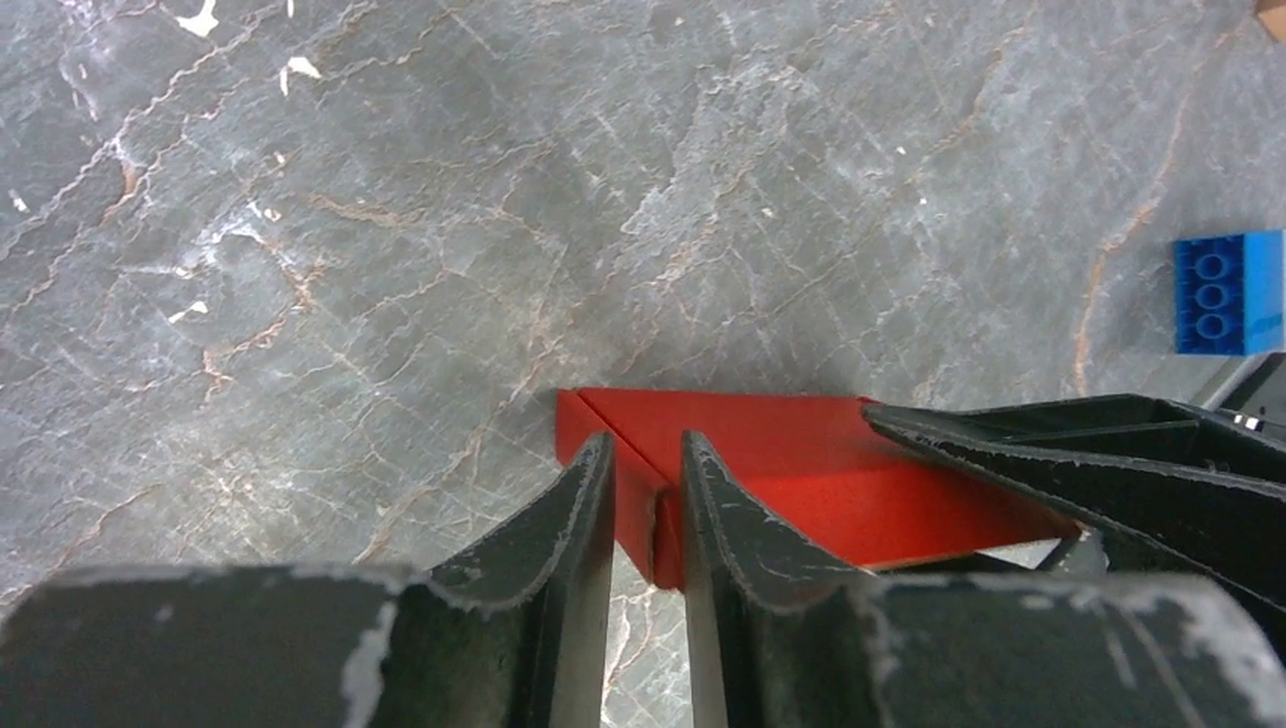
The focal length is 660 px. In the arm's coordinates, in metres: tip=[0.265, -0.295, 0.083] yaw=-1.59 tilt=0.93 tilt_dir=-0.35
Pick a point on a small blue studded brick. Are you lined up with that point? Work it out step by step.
Small blue studded brick: at (1230, 272)
Where the gripper would land if lowered vertically: (572, 423)
Error right in the picture: about 0.359 m
Error up in the picture: about 0.062 m
Picture right, in the arm's axes = (cos(yaw), sin(yaw)) = (cos(-1.59), sin(-1.59)) = (-0.019, -1.000)
Picture up, in the arm's axes = (-sin(yaw), cos(yaw)) = (1.000, -0.019)
Move = error right * picture right + error up * picture up = 0.359 * (-0.019, -1.000) + 0.062 * (1.000, -0.019) = (0.055, -0.360) m
Target = tip + move = (0.265, -0.295) + (0.055, -0.360) = (0.320, -0.655) m
Distance to move = sqrt(0.055^2 + (-0.360)^2) = 0.364 m
Lined up (within 0.02 m)? 0.364 >= 0.02, so no
